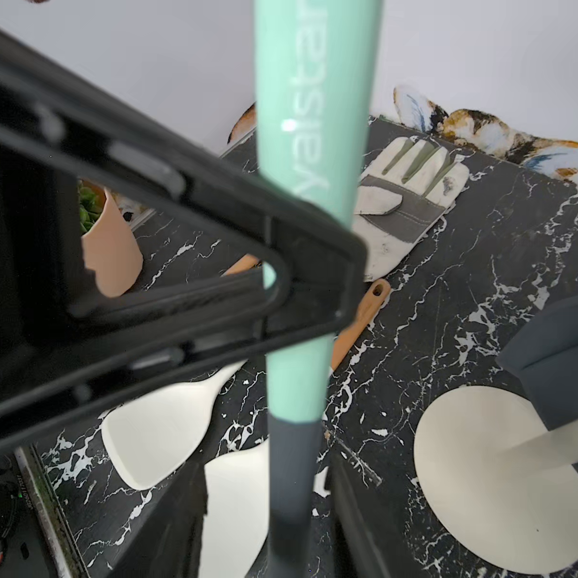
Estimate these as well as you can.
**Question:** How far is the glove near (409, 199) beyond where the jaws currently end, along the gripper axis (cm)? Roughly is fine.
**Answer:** Approximately 40 centimeters

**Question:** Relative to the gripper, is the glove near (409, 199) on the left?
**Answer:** No

